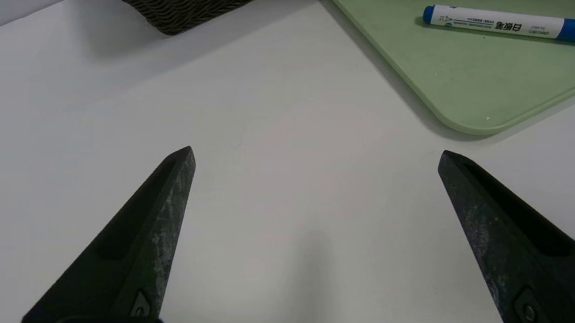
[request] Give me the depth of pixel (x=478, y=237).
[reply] roughly 9.7 cm
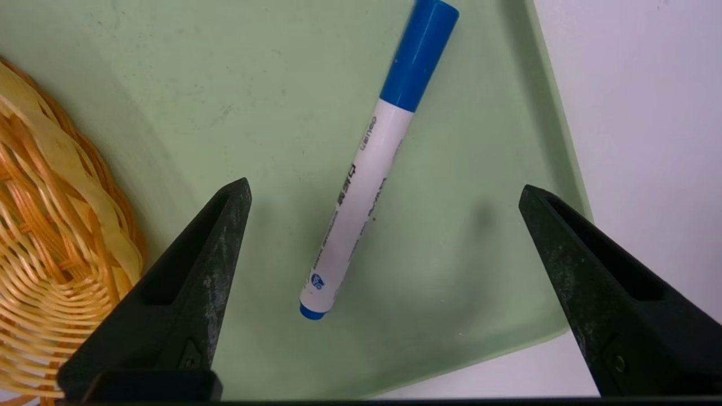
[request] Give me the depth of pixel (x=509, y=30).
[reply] roughly 13.7 cm
